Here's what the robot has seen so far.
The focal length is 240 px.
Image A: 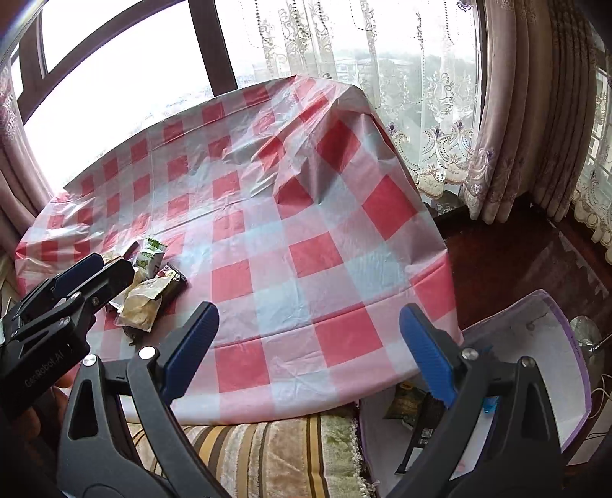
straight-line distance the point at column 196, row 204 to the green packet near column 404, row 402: 19.2 inches.
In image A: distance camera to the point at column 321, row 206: 13.2 inches.
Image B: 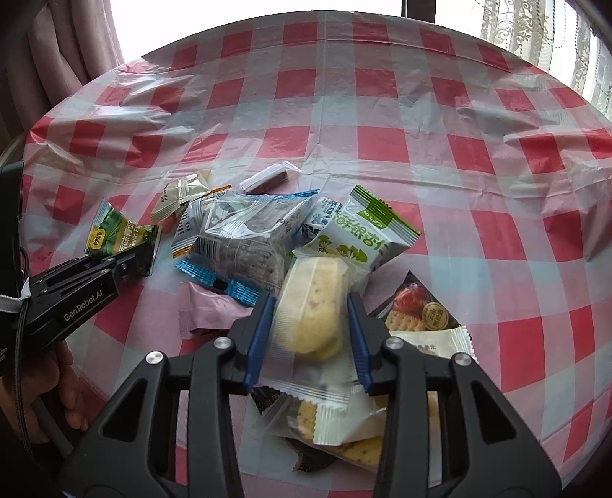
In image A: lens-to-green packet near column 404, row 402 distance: 9.8 inches.
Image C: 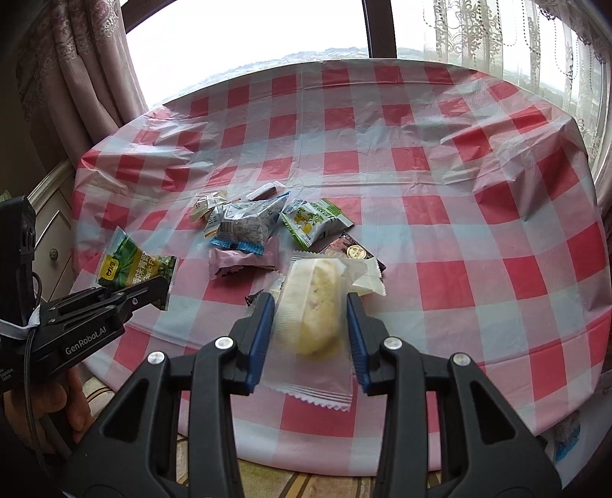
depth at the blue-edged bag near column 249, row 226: 9.9 inches.
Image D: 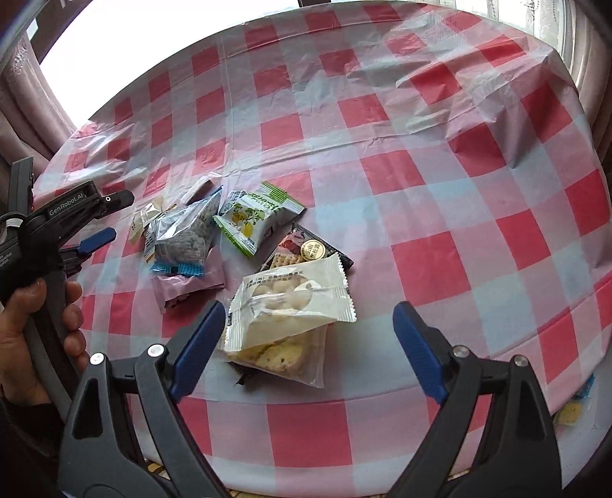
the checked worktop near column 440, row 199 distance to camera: 7.8 inches.
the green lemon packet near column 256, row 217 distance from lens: 7.9 inches.
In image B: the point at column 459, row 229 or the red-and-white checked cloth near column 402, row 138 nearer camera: The point at column 459, row 229.
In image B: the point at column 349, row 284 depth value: 4.8 inches.
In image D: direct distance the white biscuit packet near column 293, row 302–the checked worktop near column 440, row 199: 6.5 inches.
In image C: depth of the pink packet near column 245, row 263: 9.3 inches.
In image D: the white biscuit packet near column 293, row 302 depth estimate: 5.3 inches.
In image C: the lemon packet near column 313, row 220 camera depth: 10.2 inches.
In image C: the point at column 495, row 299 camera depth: 6.9 inches.
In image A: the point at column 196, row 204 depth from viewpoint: 16.5 inches.
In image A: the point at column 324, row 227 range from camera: 12.5 inches.
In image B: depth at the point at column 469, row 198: 7.6 inches.
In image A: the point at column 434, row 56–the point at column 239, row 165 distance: 30.8 inches.
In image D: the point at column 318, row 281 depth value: 5.9 inches.
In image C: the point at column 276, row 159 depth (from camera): 16.0 inches.
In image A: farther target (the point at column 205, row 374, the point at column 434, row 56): The point at column 434, row 56.
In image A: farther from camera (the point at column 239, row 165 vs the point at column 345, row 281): The point at column 239, row 165.
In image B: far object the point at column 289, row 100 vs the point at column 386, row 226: The point at column 289, row 100.
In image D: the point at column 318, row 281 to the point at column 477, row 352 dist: 5.3 inches.
